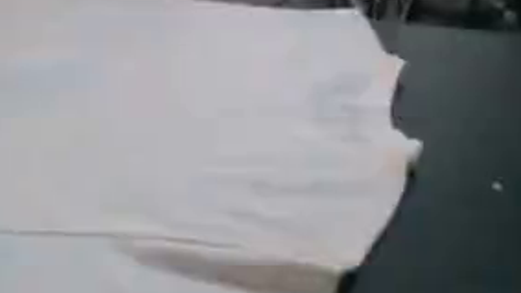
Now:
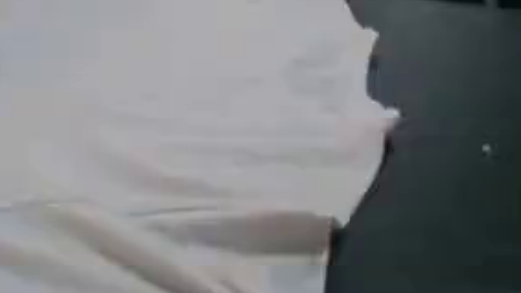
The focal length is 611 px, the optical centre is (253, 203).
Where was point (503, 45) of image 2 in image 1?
[520, 71]
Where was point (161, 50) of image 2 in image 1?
[174, 80]
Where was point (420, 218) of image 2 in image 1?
[434, 256]
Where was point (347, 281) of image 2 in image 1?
out of view
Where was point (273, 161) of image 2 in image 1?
[285, 196]
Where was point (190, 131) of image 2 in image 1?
[202, 165]
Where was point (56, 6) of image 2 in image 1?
[71, 34]
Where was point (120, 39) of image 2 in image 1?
[134, 68]
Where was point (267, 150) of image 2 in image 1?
[279, 184]
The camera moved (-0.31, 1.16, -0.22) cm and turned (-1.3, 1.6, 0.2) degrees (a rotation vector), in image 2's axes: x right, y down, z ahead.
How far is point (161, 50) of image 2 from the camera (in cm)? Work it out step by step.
In image 1: (174, 80)
Lens distortion: small
Without the rotation = (174, 80) rotated by (1.3, -1.6, -0.2) degrees = (156, 65)
Disparity in y = 65 - 50 = 15 px
Pixels from centre = 65 - 203 = -138 px
Depth = (focal length * move down - pixels from centre * move ahead) / disparity = (611 * 1.16 - (-138) * (-0.22)) / 15 = (708.76 - 30.36) / 15 = 678.4 / 15 = 45.2 cm
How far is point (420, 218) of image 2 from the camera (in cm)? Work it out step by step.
In image 1: (434, 256)
Lens distortion: small
Without the rotation = (434, 256) rotated by (1.3, -1.6, -0.2) degrees = (415, 241)
Disparity in y = 241 - 218 = 23 px
Pixels from centre = 241 - 203 = 38 px
Depth = (focal length * move down - pixels from centre * move ahead) / disparity = (611 * 1.16 - 38 * (-0.22)) / 23 = (708.76 - (-8.36)) / 23 = 717.12 / 23 = 31.2 cm
